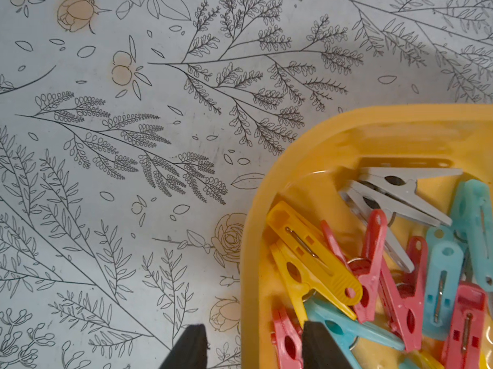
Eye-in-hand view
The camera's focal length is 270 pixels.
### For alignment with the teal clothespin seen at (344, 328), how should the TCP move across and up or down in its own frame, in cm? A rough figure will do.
5 cm right and 4 cm down.

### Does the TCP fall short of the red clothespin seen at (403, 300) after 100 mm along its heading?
No.

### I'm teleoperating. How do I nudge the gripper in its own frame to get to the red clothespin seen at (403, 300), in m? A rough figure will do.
0.08 m right, 0.03 m down and 0.04 m forward.

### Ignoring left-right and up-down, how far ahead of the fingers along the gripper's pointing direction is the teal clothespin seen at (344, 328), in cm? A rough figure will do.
3 cm.

